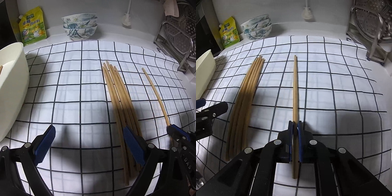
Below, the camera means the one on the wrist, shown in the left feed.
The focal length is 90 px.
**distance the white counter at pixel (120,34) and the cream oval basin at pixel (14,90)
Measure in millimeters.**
About 441 millimeters.

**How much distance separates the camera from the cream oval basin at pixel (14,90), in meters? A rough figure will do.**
About 0.10 meters.

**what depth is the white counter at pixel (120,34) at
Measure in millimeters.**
About 347 millimeters.

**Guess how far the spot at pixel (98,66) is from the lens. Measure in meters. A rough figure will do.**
About 0.21 meters.

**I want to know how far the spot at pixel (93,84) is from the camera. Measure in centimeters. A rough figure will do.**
About 18 centimeters.

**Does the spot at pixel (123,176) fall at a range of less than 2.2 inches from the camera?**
No.

